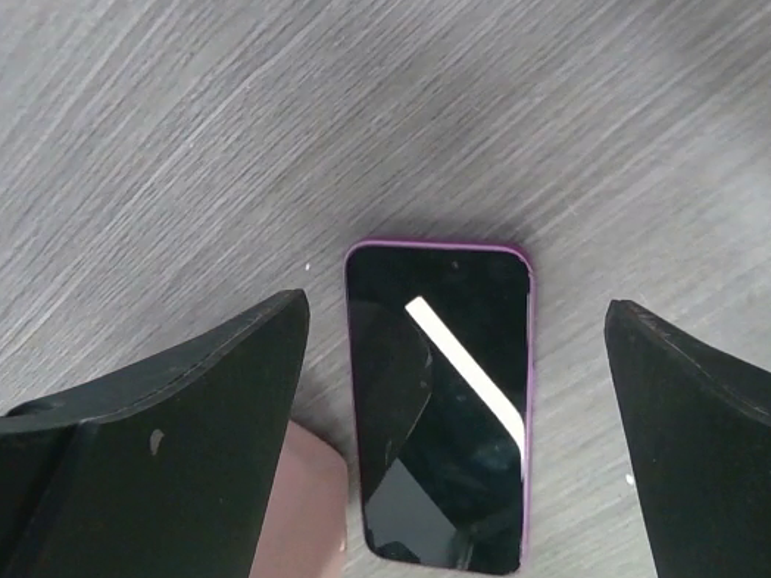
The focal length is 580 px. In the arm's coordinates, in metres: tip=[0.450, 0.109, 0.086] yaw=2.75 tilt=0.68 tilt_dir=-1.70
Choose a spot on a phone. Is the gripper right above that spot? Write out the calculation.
Phone: pixel (440, 314)
Going straight down, the gripper lands at: (489, 262)
Offset right in the image ≈ -0.018 m
Offset up in the image ≈ -0.022 m
Image right, in the arm's axes = (cos(yaw), sin(yaw)) = (cos(2.75), sin(2.75)) = (-0.924, 0.382)
Image up, in the arm's axes = (-sin(yaw), cos(yaw)) = (-0.382, -0.924)
Move = offset right × image right + offset up × image up = -0.018 × (-0.924, 0.382) + (-0.022) × (-0.382, -0.924) = (0.025, 0.013) m
New position = tip + move = (0.450, 0.109) + (0.025, 0.013) = (0.475, 0.122) m
Distance to move = √(0.025² + 0.013²) = 0.028 m
Lined up (within 0.02 m)? 0.028 ≥ 0.02, so no
